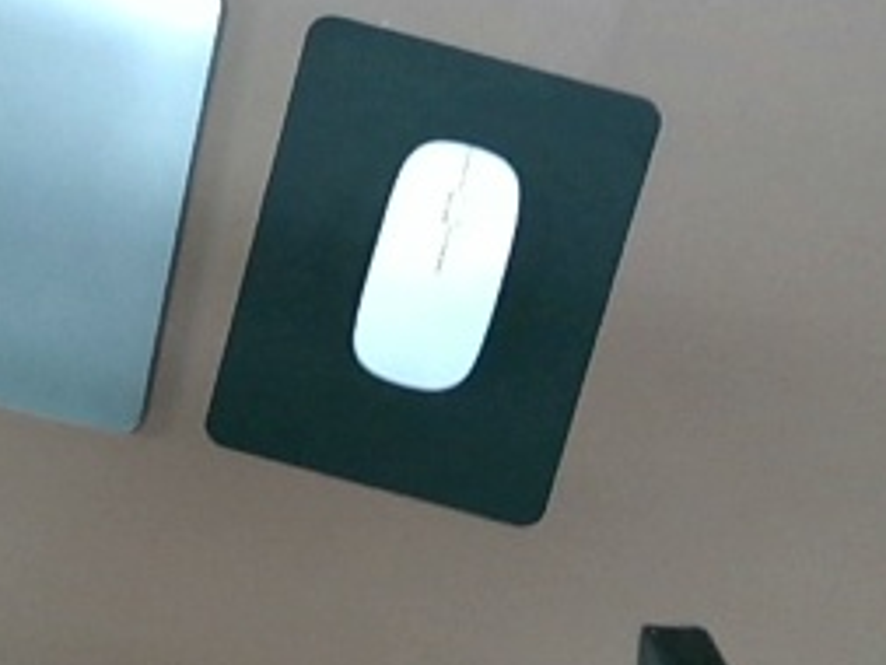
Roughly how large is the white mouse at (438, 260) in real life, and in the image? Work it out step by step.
True size ≈ 11.5 cm
Endpoints: (403, 386), (471, 147)
Size in pixels = sqrt((471 - 403)^2 + (386 - 147)^2) = 248 px
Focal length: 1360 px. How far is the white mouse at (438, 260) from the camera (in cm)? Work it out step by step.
Distance = focal length * true size / size in pixels = 1360 * 11.5 / 248 = 63.1 cm
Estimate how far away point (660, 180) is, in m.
0.610
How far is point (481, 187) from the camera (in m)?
0.613
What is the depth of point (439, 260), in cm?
61.9
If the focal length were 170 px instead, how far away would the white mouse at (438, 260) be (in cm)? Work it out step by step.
Distance = focal length * true size / size in pixels = 170 * 11.5 / 248 = 7.9 cm
